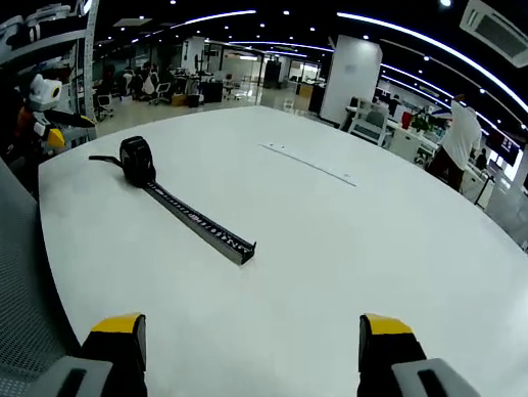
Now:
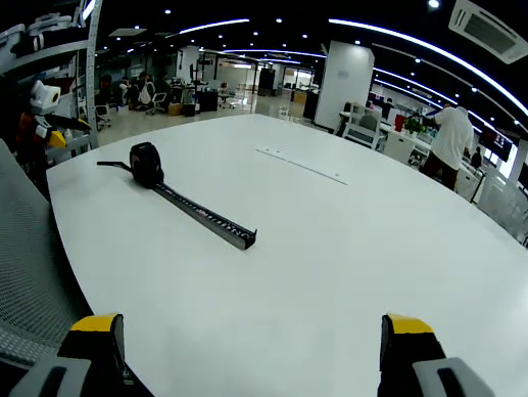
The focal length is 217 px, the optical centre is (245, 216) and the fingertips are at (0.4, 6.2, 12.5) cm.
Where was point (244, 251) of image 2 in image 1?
[241, 266]
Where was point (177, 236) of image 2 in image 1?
[166, 246]
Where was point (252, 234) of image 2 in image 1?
[251, 247]
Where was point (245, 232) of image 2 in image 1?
[243, 244]
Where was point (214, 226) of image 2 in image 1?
[209, 235]
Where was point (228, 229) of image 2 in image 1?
[223, 240]
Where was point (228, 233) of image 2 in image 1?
[223, 244]
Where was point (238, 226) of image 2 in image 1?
[235, 236]
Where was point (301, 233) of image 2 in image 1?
[306, 243]
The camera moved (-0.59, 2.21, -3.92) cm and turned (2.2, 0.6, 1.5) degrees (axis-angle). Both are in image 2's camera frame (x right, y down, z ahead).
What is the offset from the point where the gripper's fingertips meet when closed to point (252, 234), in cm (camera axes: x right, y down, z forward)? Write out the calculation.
Same point in image 1: (251, 247)
Lens distortion: small
Without the rotation = (251, 247) rotated by (-2.2, -0.6, -1.5) degrees = (250, 255)
Disparity in y = 255 - 234 = 21 px
Pixels from centre = 255 - 216 = 39 px
Depth = (focal length × move down - pixels from centre × move ahead) / disparity = (217 × 2.21 - 39 × (-3.92)) / 21 = (479.57 - (-152.88)) / 21 = 632.45 / 21 = 30.1 cm
Right of the camera ≈ 1.1 cm
Down from the camera ≈ 2.6 cm
Offset = (right, down, depth) - fingertips = (1.1, 2.6, 30.1) - (0.4, 6.2, 12.5) = (0.7, -3.6, 17.6) cm
Would closing now pinch that exact spot? no
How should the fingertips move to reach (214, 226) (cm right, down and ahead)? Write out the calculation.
Same point in image 1: (209, 235)
Lens distortion: small
Without the rotation = (209, 235) rotated by (-2.2, -0.6, -1.5) degrees = (207, 244)
Disparity in y = 244 - 226 = 18 px
Pixels from centre = 244 - 216 = 28 px
Depth = (focal length × move down - pixels from centre × move ahead) / disparity = (217 × 2.21 - 28 × (-3.92)) / 18 = (479.57 - (-109.76)) / 18 = 589.33 / 18 = 32.7 cm
Right of the camera = (x - centre x) × depth / focal length = (214 - 245) × 32.7 / 217 = -4.7 cm
Down from the camera = (y - centre y) × depth / focal length = (226 - 216) × 32.7 / 217 = 1.5 cm
Offset = (right, down, depth) - fingertips = (-4.7, 1.5, 32.7) - (0.4, 6.2, 12.5) = (-5.1, -4.7, 20.2) cm
Would closing now pinch that exact spot? no
